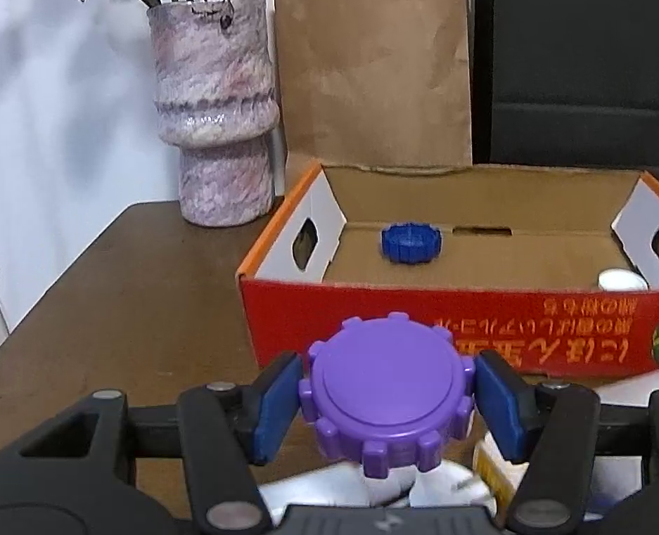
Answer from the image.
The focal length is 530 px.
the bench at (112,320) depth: 41.7 centimeters
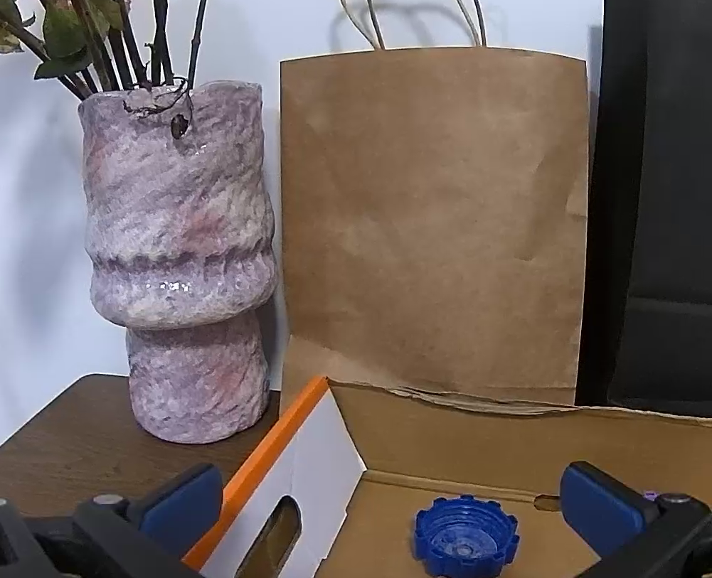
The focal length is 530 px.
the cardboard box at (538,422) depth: 28.0 centimeters
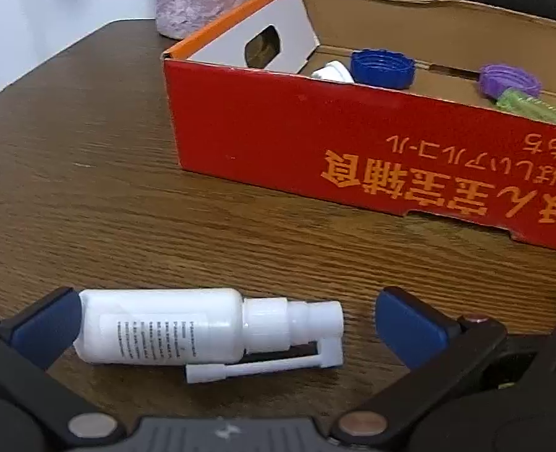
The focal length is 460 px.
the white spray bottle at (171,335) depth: 15.1 centimeters
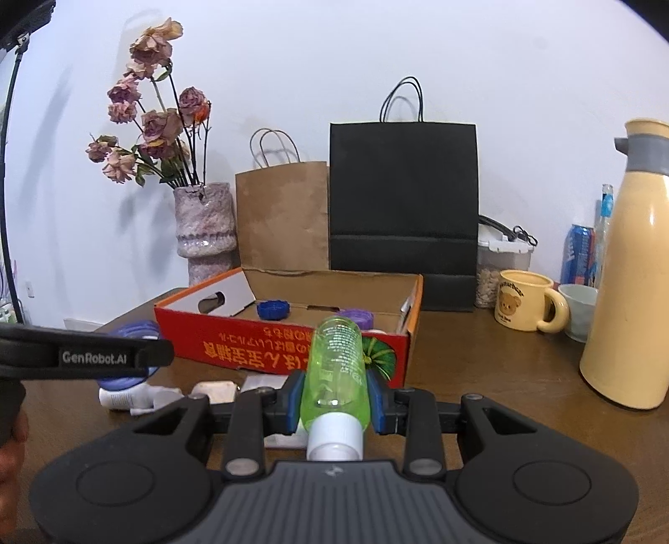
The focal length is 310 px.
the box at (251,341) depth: 33.0 centimeters
